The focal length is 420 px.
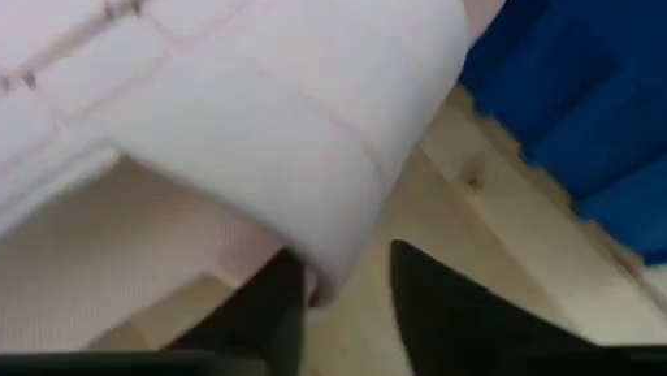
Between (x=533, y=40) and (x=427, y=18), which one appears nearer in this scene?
(x=427, y=18)

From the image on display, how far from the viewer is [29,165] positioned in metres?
0.070

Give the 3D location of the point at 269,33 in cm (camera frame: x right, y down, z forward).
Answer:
(-1.2, -3.0, 8.0)

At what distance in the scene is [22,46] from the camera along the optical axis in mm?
80

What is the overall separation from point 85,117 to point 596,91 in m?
0.163

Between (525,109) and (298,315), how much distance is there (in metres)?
0.151

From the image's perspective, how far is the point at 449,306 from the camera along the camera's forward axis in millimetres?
72

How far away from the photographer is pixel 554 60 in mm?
162

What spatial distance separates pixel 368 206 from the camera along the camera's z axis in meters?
0.081

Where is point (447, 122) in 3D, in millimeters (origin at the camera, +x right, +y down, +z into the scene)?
(54, -31, 202)

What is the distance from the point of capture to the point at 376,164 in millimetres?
81

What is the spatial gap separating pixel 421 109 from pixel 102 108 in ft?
0.206

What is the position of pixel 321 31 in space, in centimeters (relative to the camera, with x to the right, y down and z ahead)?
(-0.2, -3.0, 8.2)

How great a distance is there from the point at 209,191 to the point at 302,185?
1.5cm

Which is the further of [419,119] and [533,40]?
[533,40]

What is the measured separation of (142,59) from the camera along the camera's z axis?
0.256ft

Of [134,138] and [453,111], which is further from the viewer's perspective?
[453,111]

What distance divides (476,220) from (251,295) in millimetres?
130

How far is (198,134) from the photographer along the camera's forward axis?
7.2 centimetres

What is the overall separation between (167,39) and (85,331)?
3.95 inches

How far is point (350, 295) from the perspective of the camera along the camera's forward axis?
15.6cm
